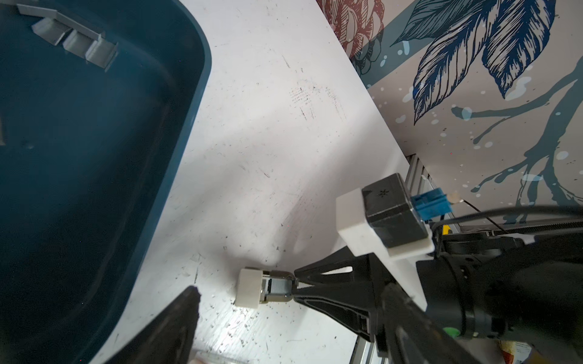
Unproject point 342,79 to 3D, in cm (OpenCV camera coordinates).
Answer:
(11.1, -19.4, 43.3)

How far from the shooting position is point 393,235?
122 millimetres

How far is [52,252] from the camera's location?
0.13 m

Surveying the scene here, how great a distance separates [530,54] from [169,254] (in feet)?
2.02

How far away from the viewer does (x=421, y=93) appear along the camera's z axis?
1.591 ft

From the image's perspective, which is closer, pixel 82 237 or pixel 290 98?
pixel 82 237

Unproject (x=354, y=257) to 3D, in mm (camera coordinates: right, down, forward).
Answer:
(58, 68, 187)

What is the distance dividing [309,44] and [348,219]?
36.9cm

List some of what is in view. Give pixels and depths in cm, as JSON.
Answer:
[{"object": "staples", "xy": [75, 41], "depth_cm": 16.4}]

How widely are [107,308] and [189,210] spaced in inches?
3.71

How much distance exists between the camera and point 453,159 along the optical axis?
522mm

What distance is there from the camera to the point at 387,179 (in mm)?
130

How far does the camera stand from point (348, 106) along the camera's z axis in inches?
16.34

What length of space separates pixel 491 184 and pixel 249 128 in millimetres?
609

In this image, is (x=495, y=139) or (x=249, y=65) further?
(x=495, y=139)

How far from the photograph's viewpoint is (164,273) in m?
0.16

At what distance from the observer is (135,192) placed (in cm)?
16.3

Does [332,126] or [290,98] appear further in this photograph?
[332,126]
